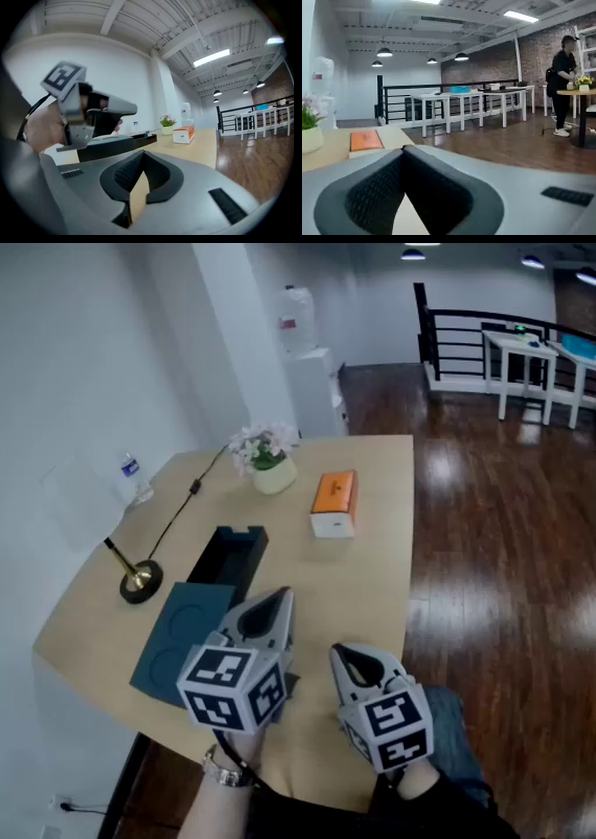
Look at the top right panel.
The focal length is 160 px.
Operator: What's the distance between the tissue box @ <365, 140> and the spot at pixel <410, 68> in m? Leave out the unit.
Robot: 4.46
Operator: Is the camera more than 0.7 meters away from the tissue box @ <365, 140>? Yes or no?
Robot: No
Operator: Tell me how far it is between the spot at pixel <412, 56> and the spot at pixel <476, 145>. Report lengths in m. Leave out the unit.
Robot: 3.26
